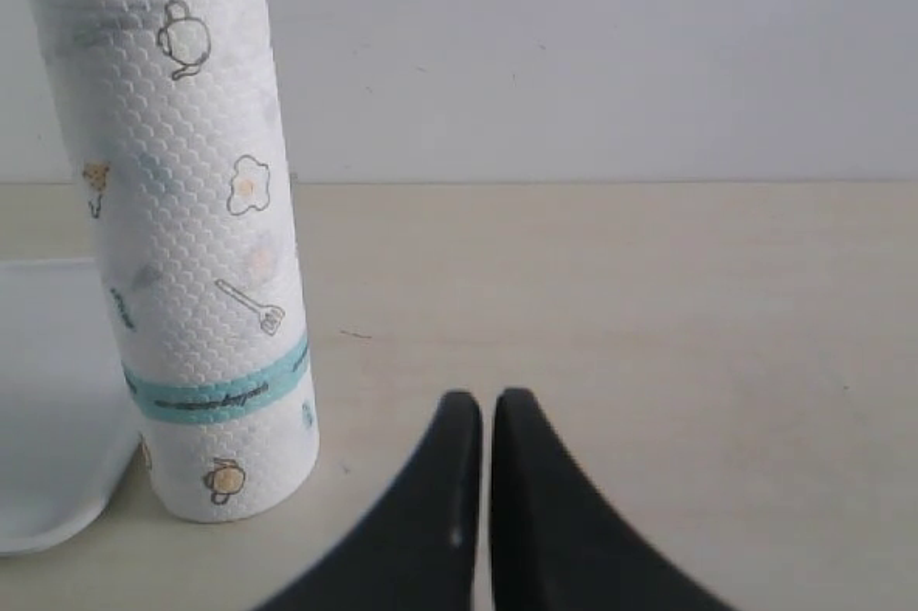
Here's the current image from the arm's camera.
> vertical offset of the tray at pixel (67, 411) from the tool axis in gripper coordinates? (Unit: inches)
down 7
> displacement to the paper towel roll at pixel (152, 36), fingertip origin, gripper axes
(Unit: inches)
left 5, up 2 and forward 7
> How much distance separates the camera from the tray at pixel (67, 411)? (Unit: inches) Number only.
17
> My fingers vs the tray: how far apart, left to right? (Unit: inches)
left 9
